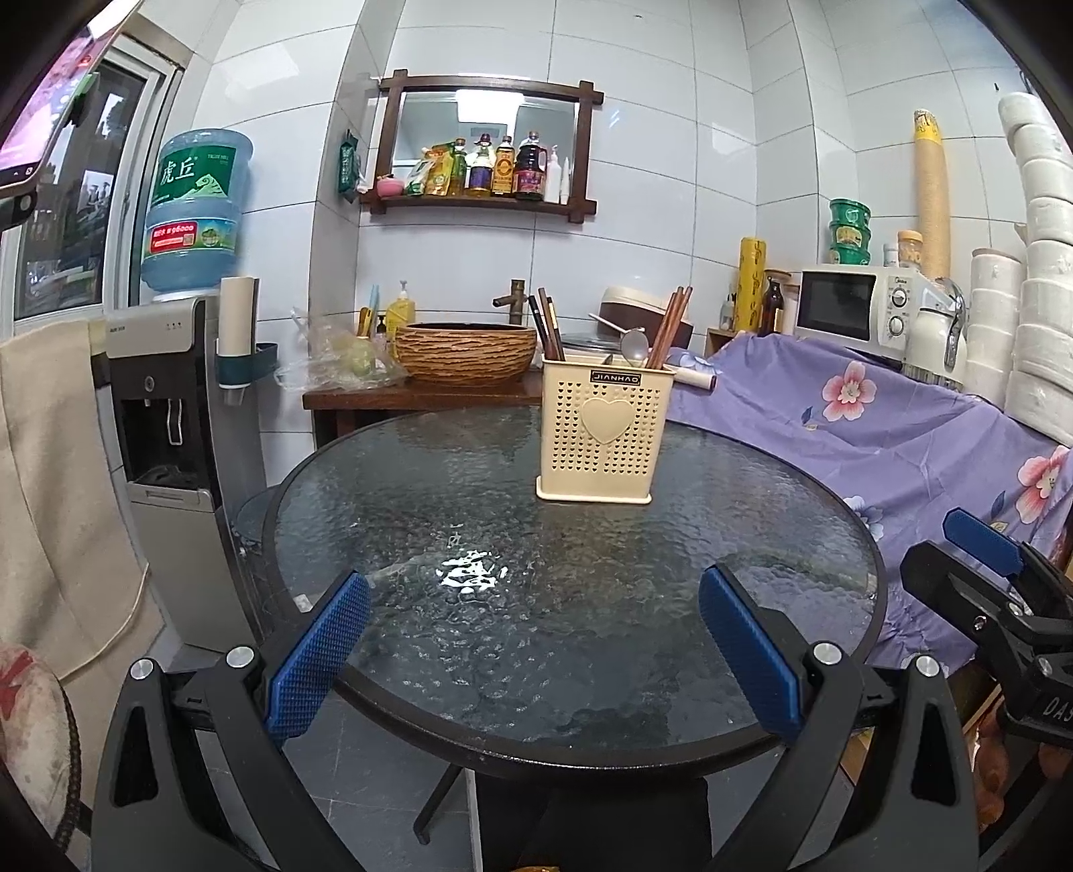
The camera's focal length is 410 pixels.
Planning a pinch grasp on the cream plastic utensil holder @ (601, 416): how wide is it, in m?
0.132

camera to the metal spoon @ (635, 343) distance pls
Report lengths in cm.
46.4

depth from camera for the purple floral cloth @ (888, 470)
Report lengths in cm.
58.3

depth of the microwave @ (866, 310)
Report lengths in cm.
77.9

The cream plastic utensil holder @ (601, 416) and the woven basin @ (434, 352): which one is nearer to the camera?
cream plastic utensil holder

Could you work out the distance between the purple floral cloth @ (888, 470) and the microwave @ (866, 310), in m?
0.491

